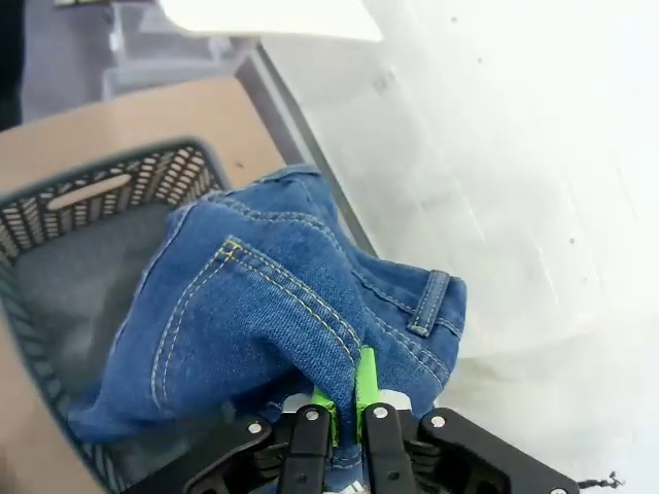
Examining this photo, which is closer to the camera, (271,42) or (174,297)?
(174,297)

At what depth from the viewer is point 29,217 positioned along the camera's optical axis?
0.788 feet

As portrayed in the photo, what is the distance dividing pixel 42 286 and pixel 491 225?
4.555 feet

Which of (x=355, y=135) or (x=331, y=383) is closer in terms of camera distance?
(x=331, y=383)

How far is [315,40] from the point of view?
154.0 centimetres

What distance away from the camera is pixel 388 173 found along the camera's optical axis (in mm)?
1557

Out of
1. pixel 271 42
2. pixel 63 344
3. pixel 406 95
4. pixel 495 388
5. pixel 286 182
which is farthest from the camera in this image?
pixel 271 42

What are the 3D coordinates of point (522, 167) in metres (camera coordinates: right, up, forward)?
(0.684, 0.286, 1.179)

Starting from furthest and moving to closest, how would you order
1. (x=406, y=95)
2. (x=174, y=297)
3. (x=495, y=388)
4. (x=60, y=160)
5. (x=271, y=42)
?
(x=271, y=42) > (x=495, y=388) > (x=406, y=95) > (x=60, y=160) > (x=174, y=297)

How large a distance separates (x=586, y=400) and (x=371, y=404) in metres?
1.710

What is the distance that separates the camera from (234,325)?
0.130 metres

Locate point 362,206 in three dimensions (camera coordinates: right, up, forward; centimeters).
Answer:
(15.7, 19.3, 171.2)

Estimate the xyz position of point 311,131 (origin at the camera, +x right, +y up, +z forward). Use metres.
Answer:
(-0.085, 0.568, 1.754)

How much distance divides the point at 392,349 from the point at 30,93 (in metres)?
1.578

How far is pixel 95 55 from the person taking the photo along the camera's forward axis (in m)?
1.207

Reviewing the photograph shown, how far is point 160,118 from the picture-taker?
42.4 cm

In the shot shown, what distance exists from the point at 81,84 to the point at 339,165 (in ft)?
3.954

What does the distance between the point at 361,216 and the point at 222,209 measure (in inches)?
62.59

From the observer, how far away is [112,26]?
4.190 ft

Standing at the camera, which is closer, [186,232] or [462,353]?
[186,232]

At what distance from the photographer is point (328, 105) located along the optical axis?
1.634 meters

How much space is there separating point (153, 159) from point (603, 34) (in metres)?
1.296

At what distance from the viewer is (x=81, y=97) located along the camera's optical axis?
1146 mm
